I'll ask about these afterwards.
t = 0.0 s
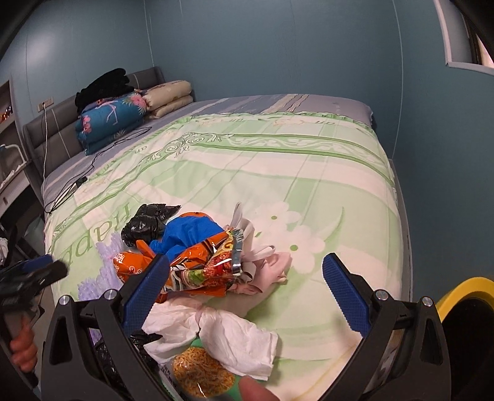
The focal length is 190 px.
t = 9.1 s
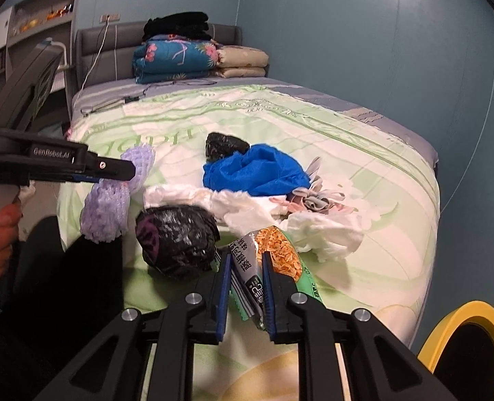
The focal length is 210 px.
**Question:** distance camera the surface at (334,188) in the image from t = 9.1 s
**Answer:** around 29 cm

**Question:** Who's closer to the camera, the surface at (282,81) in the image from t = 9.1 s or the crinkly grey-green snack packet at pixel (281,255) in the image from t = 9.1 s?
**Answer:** the crinkly grey-green snack packet at pixel (281,255) in the image from t = 9.1 s

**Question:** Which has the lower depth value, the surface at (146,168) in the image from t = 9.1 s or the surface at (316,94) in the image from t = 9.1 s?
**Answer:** the surface at (146,168) in the image from t = 9.1 s

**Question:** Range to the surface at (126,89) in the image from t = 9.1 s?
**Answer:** around 112 cm

